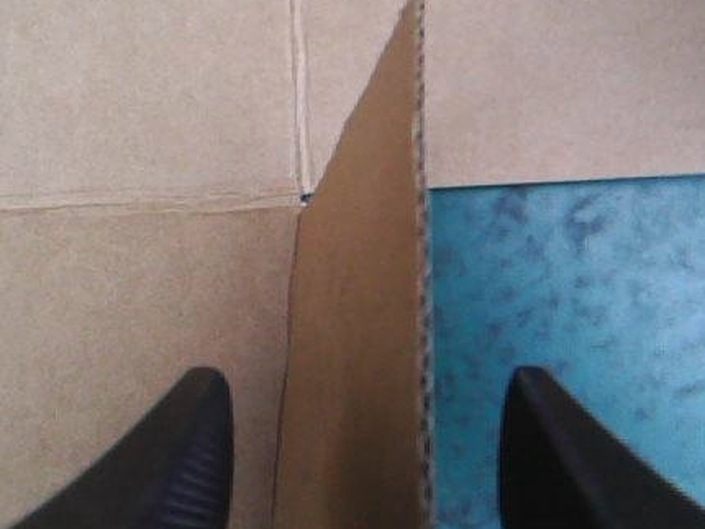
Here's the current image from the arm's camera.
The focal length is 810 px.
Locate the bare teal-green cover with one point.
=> x=650, y=302
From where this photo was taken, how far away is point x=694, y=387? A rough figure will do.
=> Approx. 17 cm
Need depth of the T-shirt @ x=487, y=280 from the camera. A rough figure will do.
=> Not found
